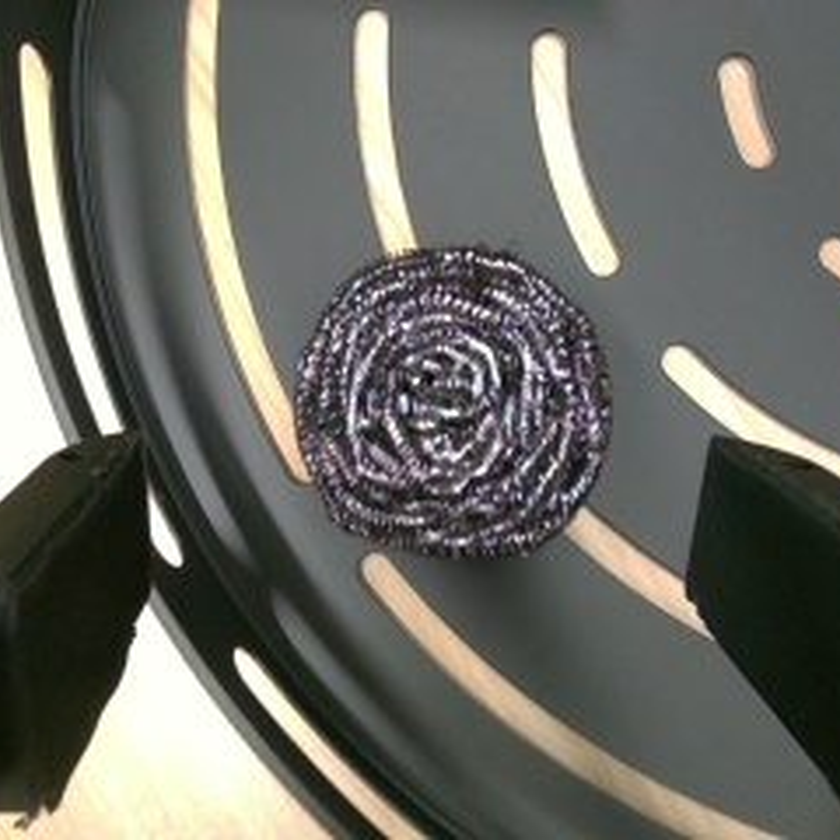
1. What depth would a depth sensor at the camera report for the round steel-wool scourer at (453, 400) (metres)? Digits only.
0.132
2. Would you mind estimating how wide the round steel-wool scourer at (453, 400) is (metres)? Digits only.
0.056
